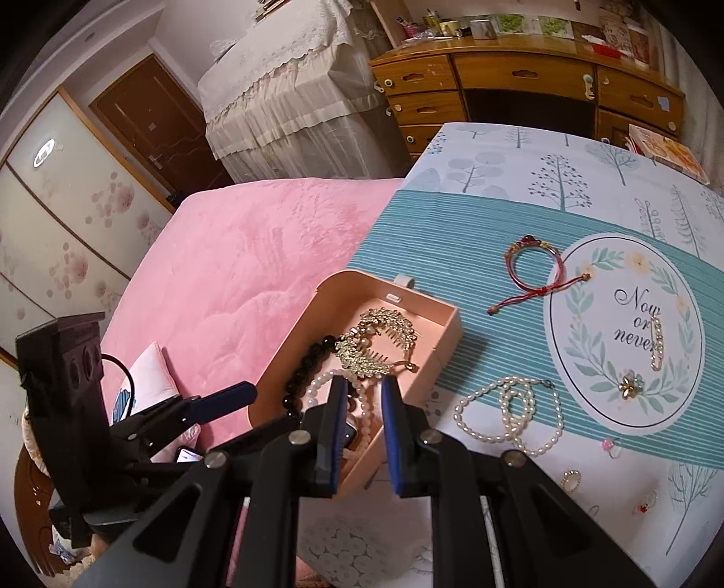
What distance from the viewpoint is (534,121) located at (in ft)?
2.209

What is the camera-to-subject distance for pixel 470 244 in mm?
272

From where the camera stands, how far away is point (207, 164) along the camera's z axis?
242.0cm

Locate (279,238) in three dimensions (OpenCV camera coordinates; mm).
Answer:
(-212, -186, 662)

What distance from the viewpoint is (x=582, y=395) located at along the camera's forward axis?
161 mm

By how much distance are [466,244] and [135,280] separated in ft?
5.826

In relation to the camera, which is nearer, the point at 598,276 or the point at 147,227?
the point at 598,276

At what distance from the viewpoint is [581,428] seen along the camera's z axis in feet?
0.491

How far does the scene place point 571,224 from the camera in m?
0.228

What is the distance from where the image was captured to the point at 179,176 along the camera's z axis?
2.237 meters

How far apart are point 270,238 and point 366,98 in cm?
82.3

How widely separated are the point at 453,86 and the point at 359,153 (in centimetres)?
55.8

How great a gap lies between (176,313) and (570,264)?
971mm

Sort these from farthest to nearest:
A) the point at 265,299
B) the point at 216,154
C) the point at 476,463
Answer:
the point at 216,154 → the point at 265,299 → the point at 476,463

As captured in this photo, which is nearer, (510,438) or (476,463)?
(476,463)

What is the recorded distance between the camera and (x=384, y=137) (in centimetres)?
110.4

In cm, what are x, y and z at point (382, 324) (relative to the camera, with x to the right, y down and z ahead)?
(1.8, 1.3, 26.6)

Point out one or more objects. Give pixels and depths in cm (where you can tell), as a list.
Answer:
- peach box (448, 324): 19.1 cm
- black bead bracelet (308, 362)
- pearl bracelet (319, 385)
- gold chain (659, 342)
- pearl necklace (512, 416)
- flower brooch (629, 387)
